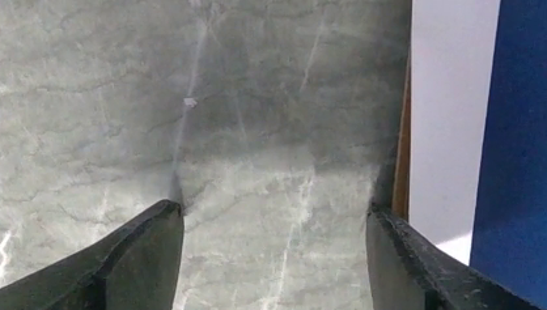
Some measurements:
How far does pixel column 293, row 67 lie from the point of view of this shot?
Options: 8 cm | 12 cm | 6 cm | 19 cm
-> 12 cm
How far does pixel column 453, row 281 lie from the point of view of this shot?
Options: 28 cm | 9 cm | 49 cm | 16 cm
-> 9 cm
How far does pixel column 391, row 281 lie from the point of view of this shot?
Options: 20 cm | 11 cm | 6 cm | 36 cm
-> 11 cm
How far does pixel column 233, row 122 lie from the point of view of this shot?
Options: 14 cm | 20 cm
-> 14 cm
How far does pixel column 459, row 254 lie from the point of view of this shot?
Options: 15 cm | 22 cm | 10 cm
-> 15 cm
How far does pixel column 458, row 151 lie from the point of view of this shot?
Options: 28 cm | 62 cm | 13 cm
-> 13 cm
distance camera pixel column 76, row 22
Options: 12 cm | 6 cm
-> 12 cm
